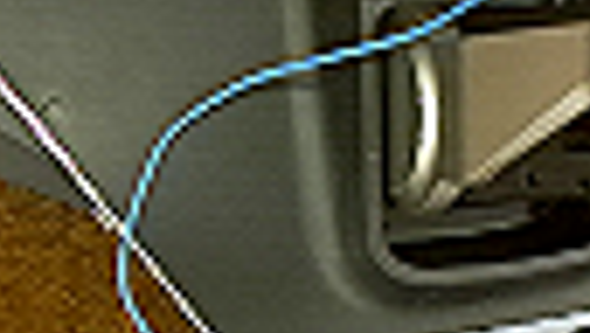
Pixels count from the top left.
depth difference (the spot at (496,253) farther than the spot at (142,163)) ... 59 mm
measured distance the spot at (315,232) to the spot at (301,204) ... 19 mm
the spot at (315,232) depth value ... 389 mm
the spot at (301,204) distance from viewpoint ... 387 mm
estimated 3D distance, the spot at (170,10) to the spot at (322,176) ... 133 mm
3D dist the spot at (295,280) to the spot at (142,163) ... 115 mm
the spot at (170,10) camera distance ... 383 mm
